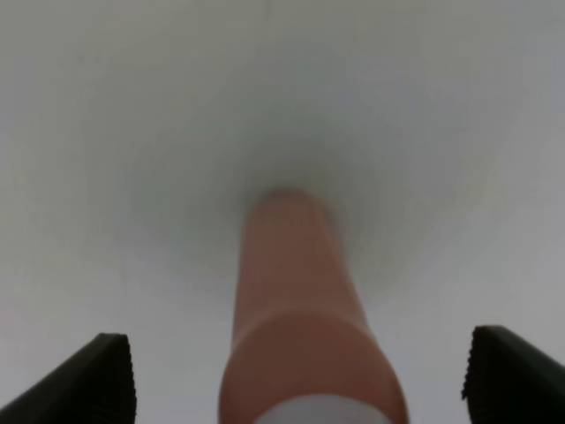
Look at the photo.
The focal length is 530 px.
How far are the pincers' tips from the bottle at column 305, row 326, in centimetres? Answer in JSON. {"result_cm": 3.5}
